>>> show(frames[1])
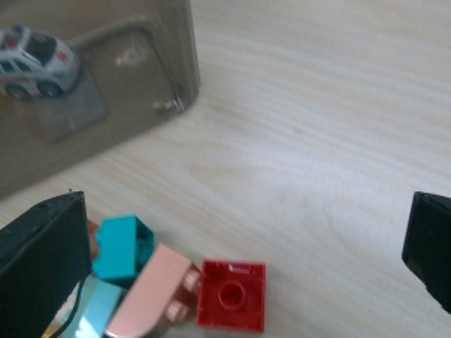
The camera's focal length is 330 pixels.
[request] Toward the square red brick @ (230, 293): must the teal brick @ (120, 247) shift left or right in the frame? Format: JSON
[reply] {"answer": "right"}
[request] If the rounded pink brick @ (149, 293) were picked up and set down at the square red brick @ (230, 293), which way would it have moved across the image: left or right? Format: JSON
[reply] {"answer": "right"}
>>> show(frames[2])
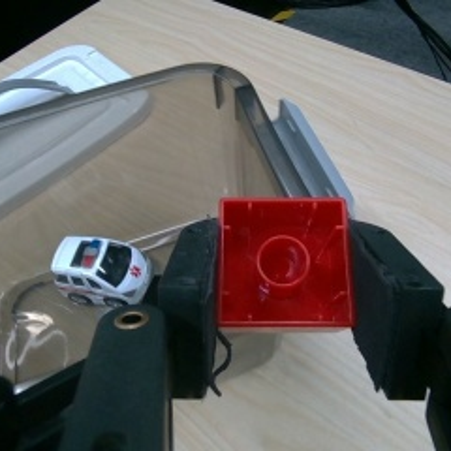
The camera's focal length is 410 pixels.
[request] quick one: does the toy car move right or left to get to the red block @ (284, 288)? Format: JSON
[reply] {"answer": "right"}
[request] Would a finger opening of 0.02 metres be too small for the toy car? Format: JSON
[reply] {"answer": true}
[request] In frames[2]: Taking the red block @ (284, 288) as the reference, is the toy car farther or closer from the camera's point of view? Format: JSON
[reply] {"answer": "farther"}
